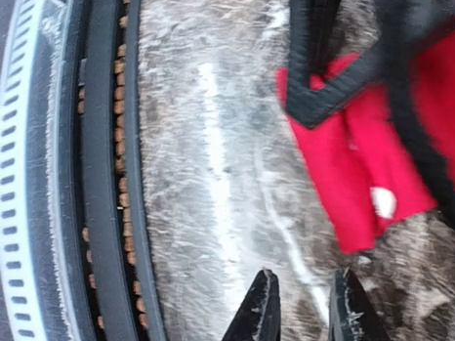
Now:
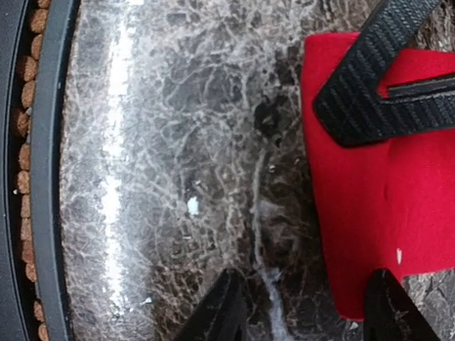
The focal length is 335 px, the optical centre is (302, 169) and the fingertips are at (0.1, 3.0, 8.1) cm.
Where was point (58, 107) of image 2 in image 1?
[137, 147]
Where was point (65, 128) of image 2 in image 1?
[143, 158]
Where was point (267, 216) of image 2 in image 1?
[270, 181]
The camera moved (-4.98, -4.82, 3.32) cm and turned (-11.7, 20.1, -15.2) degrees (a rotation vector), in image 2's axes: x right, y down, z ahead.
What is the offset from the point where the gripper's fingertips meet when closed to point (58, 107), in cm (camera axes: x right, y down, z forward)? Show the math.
Match in image 1: (137, 147)
Lens distortion: significant, but it mostly cancels in the depth
With the camera's turn undone = (137, 147) rotated by (11.7, -20.1, 15.2) degrees = (-36, -20)
Shift in y = -20 - 107 = -127 px
Pixels from centre = -20 - 169 = -189 px
Depth = (focal length * move down - pixels from centre * move ahead) / shift = (335 * (-4.82) - (-189) * 3.32) / (-127) = (-1614.7 - (-627.48)) / (-127) = -987.22 / (-127) = 7.8 cm
Right of the camera ~ -7.1 cm
Down from the camera ~ -1.8 cm
Offset = (right, down, depth) - fingertips = (-7.1, -1.8, 7.8) - (0.1, 3.0, 8.1) = (-7.2, -4.8, -0.3) cm
Would the fingertips close on that exact spot? no
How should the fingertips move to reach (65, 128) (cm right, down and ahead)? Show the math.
Match in image 1: (143, 158)
Lens distortion: significant, but it mostly cancels in the depth
With the camera's turn undone = (143, 158) rotated by (11.7, -20.1, 15.2) degrees = (-28, -1)
Shift in y = -1 - 128 = -129 px
Pixels from centre = -1 - 169 = -170 px
Depth = (focal length * move down - pixels from centre * move ahead) / shift = (335 * (-4.82) - (-170) * 3.32) / (-129) = (-1614.7 - (-564.4)) / (-129) = -1050.3 / (-129) = 8.1 cm
Right of the camera ~ -7.0 cm
Down from the camera ~ -1.2 cm
Offset = (right, down, depth) - fingertips = (-7.0, -1.2, 8.1) - (0.1, 3.0, 8.1) = (-7.1, -4.2, 0.0) cm
Would the fingertips close on that exact spot? no
